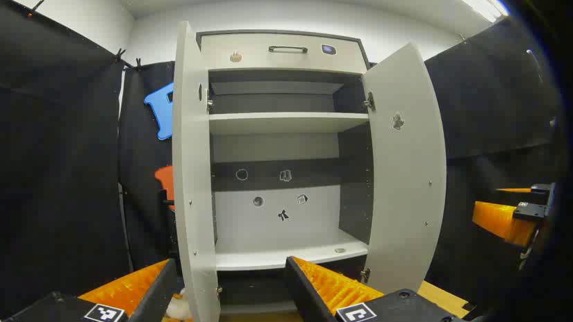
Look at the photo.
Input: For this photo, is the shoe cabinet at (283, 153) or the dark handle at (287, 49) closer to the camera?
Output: the dark handle
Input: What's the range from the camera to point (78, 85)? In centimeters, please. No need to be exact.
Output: 58 cm
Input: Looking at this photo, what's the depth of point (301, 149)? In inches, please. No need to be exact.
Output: 34 in
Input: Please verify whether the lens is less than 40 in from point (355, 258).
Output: yes
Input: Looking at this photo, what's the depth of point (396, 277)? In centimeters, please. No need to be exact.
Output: 44 cm
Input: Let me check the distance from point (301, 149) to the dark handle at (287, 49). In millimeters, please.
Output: 430 mm
